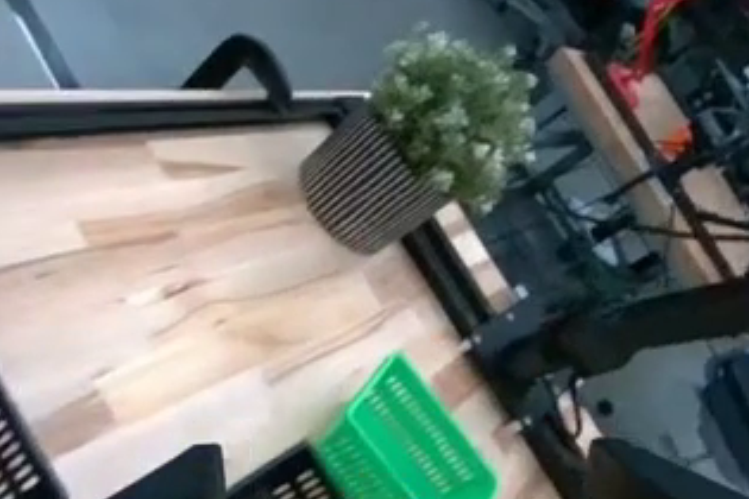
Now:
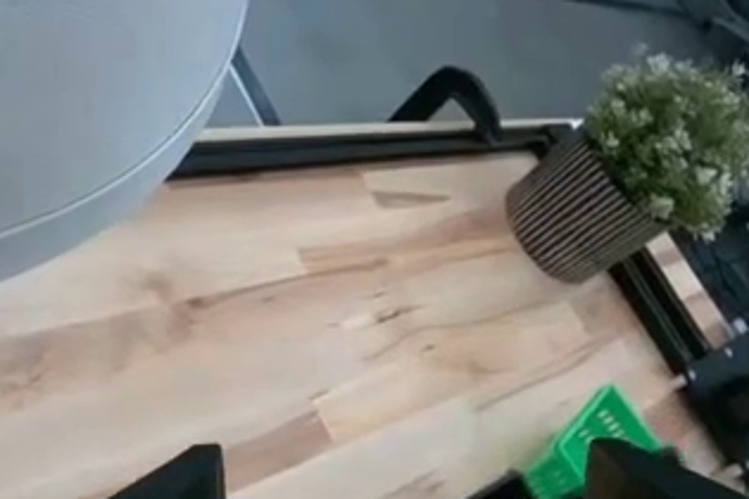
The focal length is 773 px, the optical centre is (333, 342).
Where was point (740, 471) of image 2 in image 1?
[519, 427]
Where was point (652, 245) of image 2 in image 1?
[441, 216]
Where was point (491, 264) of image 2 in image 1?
[284, 236]
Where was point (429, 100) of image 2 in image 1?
[221, 68]
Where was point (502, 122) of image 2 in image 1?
[294, 93]
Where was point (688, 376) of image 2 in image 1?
[473, 340]
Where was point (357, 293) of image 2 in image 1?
[143, 267]
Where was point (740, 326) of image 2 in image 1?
[521, 292]
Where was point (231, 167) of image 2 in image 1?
[1, 133]
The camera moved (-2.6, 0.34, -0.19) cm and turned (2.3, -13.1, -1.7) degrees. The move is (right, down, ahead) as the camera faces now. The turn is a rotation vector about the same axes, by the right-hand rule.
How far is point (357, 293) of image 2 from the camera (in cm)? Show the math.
In image 1: (143, 267)
Lens distortion: small
With the camera's turn undone = (143, 267) rotated by (-2.3, 13.1, 1.7) degrees = (325, 297)
Disparity in x = 325 - 357 = -32 px
Pixels from centre = 325 - 333 = -8 px
Depth = (focal length * move right - pixels from centre * move ahead) / disparity = (773 * (-2.6) - (-8) * (-0.19)) / (-32) = (-2009.8 - 1.52) / (-32) = -2011.32 / (-32) = 62.9 cm
